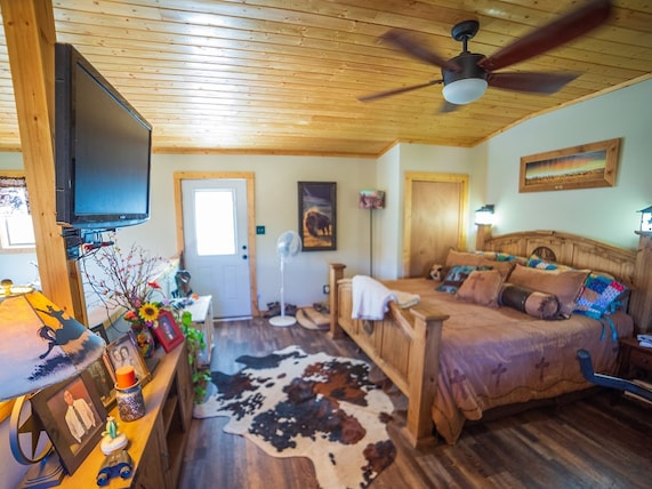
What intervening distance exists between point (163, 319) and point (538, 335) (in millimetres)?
2518

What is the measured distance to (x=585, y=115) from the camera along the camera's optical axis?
2698 millimetres

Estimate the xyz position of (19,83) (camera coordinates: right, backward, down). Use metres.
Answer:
(-1.09, -0.98, -0.57)

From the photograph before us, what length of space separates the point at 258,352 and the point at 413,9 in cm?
311

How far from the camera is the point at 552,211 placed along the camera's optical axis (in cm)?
300

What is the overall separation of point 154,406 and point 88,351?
584 mm

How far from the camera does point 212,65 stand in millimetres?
2055

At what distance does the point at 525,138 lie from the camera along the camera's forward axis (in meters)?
3.23

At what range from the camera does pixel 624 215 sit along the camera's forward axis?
246 centimetres

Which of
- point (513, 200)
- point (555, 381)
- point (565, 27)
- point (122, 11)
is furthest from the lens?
point (513, 200)

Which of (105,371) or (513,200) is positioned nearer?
(105,371)

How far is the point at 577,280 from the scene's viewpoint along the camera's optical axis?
2.34 m

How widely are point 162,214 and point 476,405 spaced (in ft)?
12.9

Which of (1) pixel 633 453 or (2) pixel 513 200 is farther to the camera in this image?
(2) pixel 513 200

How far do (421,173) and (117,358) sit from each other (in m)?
3.57

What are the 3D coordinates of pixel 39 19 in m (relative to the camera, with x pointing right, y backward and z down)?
(-1.02, -0.98, -0.80)

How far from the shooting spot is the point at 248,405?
217 cm

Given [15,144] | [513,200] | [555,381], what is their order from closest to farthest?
[555,381] → [15,144] → [513,200]

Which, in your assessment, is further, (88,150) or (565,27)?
(565,27)

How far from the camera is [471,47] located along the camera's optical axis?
199cm

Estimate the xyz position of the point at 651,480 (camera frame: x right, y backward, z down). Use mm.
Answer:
(1799, -1604, 1306)

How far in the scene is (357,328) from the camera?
2.86 m

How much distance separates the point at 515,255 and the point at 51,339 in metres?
3.91
